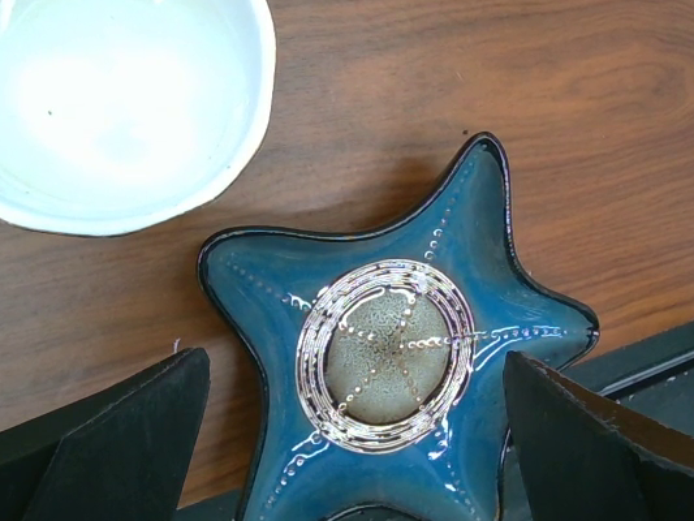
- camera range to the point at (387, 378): 26.7 cm.
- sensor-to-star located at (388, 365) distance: 26.7 cm.
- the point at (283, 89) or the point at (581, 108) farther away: The point at (581, 108).
